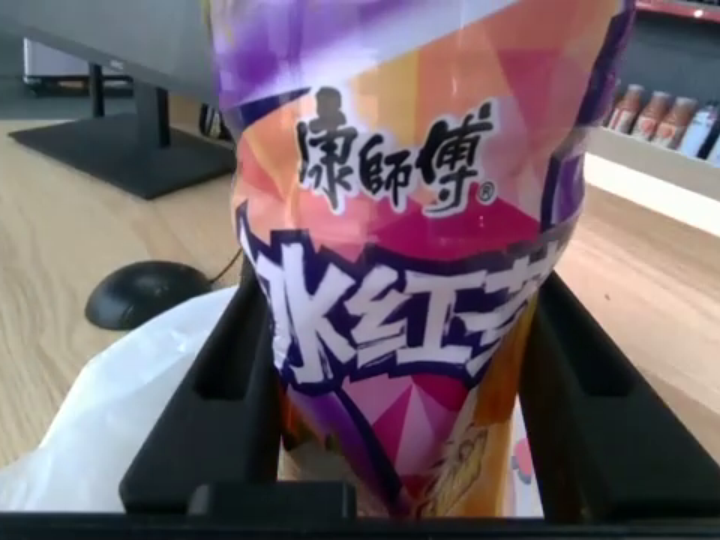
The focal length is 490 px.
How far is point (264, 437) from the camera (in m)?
0.080
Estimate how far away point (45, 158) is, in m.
0.581
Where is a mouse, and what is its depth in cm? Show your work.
Location: (150, 285)
Opposite edges: (87, 318), (190, 267)
Size in pixels = √((190 − 87)² + (318 − 267)²) = 115 px
Physical size ≈ 8.2 cm
Depth = focal length × physical size ÷ size in pixels = 490 × 8.2 ÷ 115 = 34.9 cm
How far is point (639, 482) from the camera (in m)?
0.067
